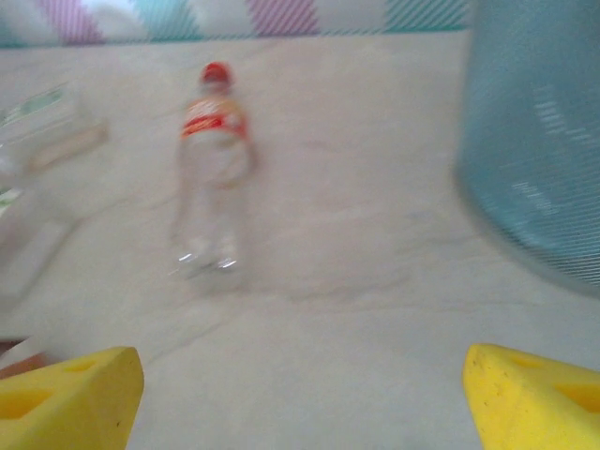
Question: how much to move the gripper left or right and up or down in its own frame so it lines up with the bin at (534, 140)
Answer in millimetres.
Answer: Move the gripper 123 millimetres to the right and 29 millimetres up.

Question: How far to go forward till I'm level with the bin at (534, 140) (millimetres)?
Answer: The bin at (534, 140): 124 millimetres.

